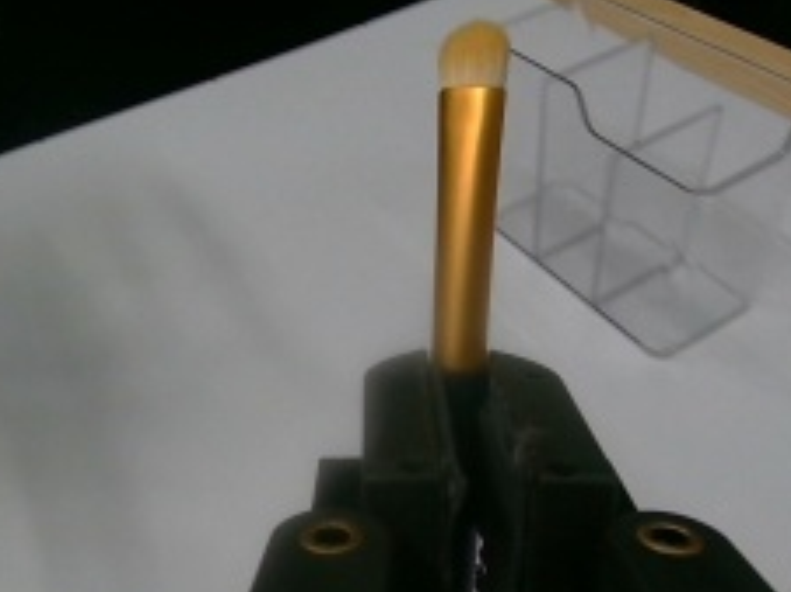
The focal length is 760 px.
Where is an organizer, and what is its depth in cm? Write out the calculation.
Location: (607, 82)
Edge pixels: (574, 289), (684, 32)
Apparent size = sqrt((684 - 574)^2 + (289 - 32)^2) = 280 px
True size: about 11.5 cm
Distance = focal length * true size / apparent size = 760 * 11.5 / 280 = 31.2 cm
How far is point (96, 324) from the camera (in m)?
0.383
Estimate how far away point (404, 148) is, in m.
0.455
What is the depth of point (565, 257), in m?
0.351
